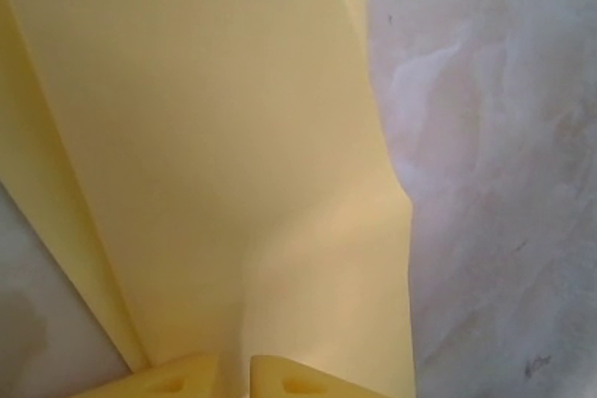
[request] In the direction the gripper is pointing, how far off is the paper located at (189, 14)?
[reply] 10 millimetres
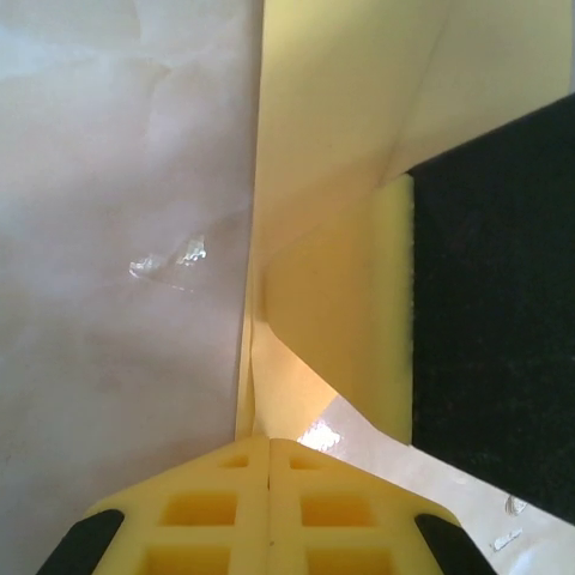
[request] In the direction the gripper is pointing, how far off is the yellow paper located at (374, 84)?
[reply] 48 millimetres
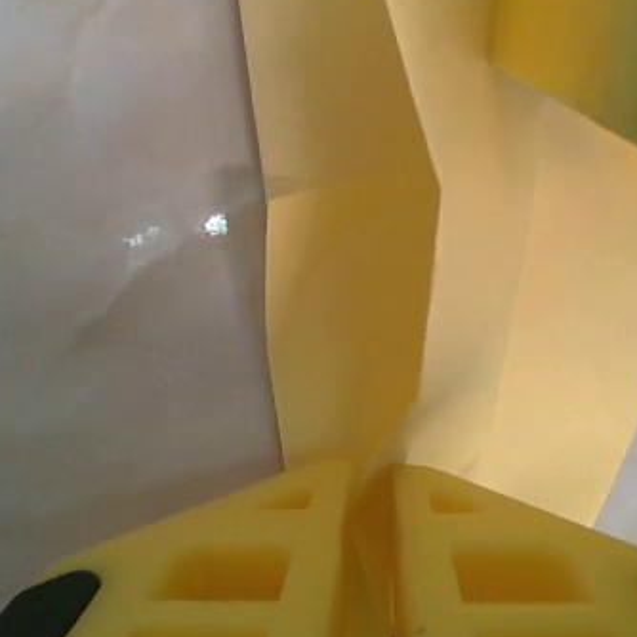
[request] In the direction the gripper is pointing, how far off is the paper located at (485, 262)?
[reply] 22 millimetres
